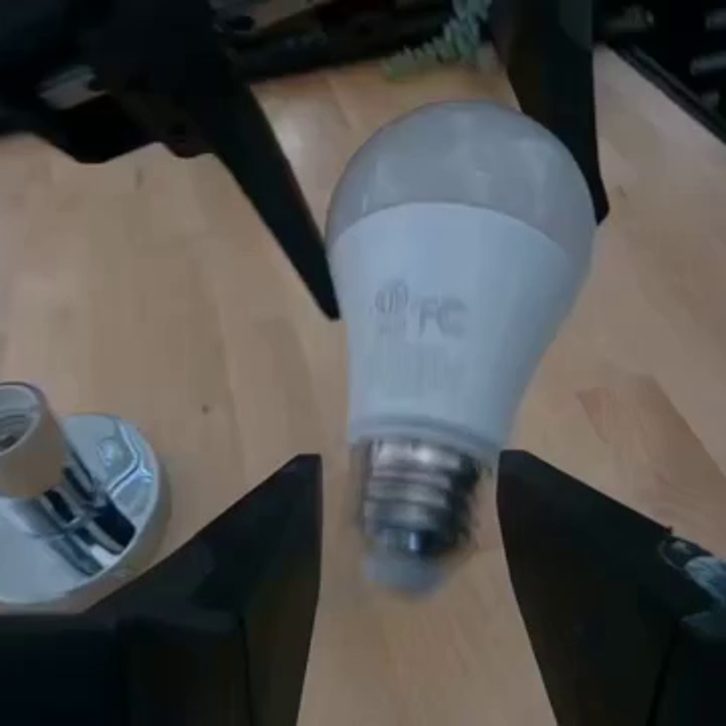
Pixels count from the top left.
(1) With 30 cm more along my pointing direction, would I still be short of the silver socket located at (49,495)?
Solution: no
(2) gripper axis vs the lightbulb located at (460,240): inside 2 cm?
Solution: no
(3) Is the silver socket located at (49,495) located at the right of the gripper, in this picture?
Solution: no
(4) Give the depth of the lightbulb located at (460,240) relative to the camera. I need it in centimetres.
Solution: 11.9 cm.
